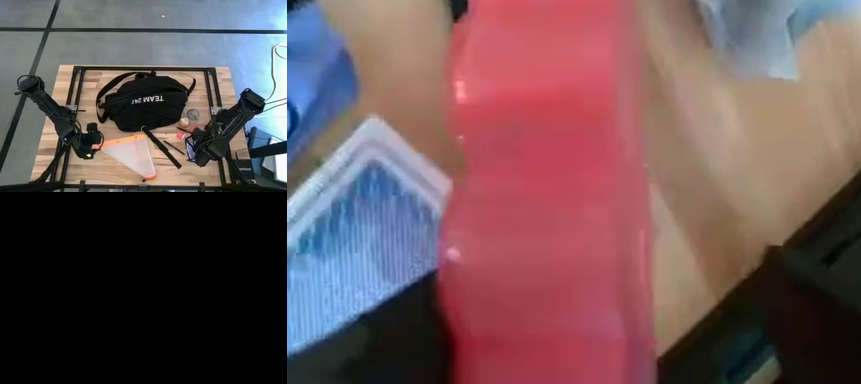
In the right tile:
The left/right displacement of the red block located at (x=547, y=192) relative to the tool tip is 0.014 m to the left.
